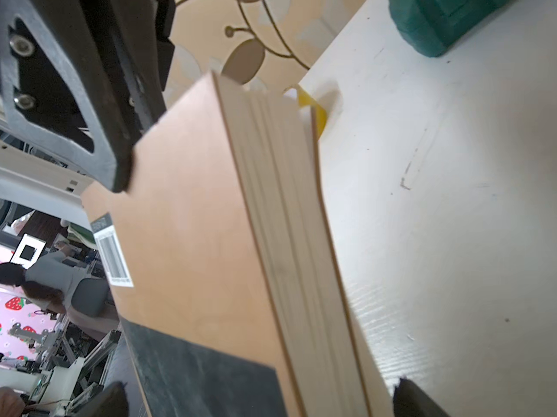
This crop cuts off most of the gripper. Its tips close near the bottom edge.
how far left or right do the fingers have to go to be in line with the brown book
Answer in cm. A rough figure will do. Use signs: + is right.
-1
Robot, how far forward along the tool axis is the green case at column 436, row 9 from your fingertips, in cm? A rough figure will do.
22
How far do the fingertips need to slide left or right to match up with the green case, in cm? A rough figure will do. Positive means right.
14
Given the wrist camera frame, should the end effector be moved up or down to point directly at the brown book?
up
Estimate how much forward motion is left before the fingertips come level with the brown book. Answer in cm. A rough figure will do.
1
